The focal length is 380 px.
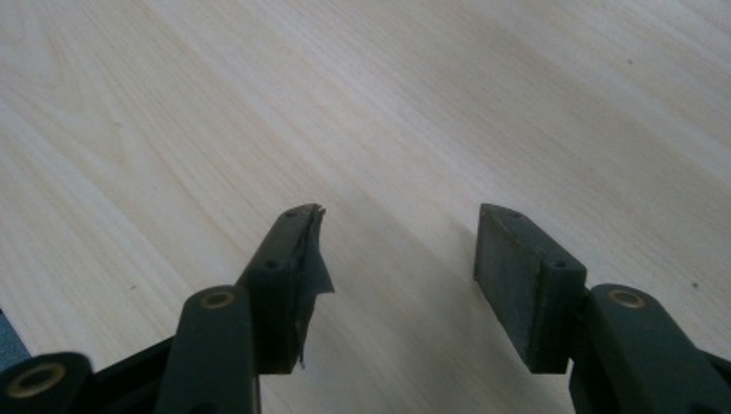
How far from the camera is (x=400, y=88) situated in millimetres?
131

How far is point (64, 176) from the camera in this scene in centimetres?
13.6

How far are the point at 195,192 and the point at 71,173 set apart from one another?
50mm

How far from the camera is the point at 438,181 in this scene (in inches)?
4.84

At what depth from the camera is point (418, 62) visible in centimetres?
13.3

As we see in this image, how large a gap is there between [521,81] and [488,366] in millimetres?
93

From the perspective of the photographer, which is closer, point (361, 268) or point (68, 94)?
point (361, 268)

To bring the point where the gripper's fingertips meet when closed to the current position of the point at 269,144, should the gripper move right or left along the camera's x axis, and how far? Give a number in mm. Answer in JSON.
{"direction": "left", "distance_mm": 42}

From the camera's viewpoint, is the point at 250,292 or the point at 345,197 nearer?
the point at 250,292

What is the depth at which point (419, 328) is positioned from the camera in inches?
4.47

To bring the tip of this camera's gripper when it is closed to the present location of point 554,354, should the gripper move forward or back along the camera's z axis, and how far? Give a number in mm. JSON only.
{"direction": "back", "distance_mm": 40}

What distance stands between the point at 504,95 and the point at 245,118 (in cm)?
9.1

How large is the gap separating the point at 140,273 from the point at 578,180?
14.7 centimetres

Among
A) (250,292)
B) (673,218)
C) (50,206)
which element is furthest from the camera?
(50,206)

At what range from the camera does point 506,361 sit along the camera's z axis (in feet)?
0.36

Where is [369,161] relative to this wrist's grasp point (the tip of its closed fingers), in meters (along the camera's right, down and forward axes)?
(-0.007, -0.022, 0.014)

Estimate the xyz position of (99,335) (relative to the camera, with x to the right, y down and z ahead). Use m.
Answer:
(-0.087, 0.042, 0.122)

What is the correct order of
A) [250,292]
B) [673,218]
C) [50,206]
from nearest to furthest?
1. [250,292]
2. [673,218]
3. [50,206]

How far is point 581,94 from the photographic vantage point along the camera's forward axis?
0.12 meters

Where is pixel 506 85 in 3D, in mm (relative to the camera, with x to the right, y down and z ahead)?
(48, -41, 128)

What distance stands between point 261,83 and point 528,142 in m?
0.10

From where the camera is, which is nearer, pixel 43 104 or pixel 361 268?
pixel 361 268

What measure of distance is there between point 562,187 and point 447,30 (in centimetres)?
6.8

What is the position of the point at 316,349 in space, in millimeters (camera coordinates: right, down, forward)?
(-15, 44, 115)

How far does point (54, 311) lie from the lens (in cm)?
12.6

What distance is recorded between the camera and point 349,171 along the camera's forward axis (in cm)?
12.7

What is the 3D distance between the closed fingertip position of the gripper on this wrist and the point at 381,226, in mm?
10
